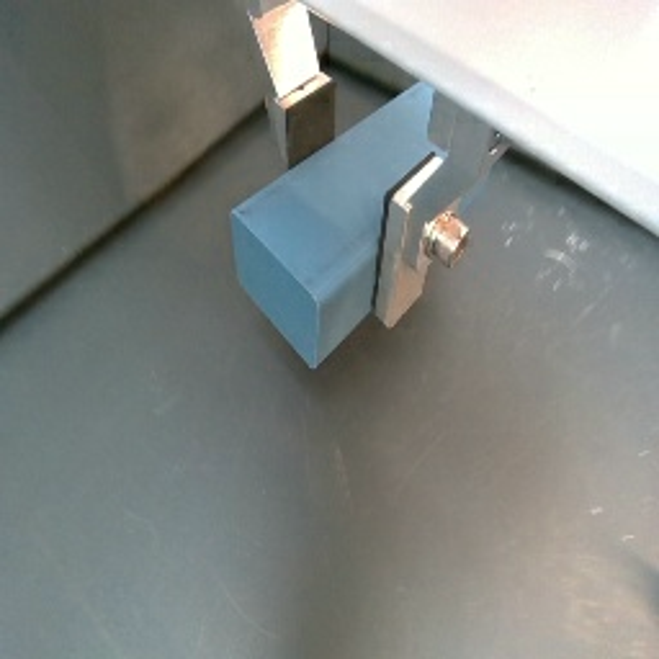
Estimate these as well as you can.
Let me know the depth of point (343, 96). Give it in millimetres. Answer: About 261mm.
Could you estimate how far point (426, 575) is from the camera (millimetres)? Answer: About 127mm.
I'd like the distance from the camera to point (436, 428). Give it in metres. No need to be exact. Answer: About 0.15m.
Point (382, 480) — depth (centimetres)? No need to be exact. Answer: About 14cm.
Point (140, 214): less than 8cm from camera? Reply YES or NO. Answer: NO.
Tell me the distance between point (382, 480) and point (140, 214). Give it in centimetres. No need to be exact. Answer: About 15cm.
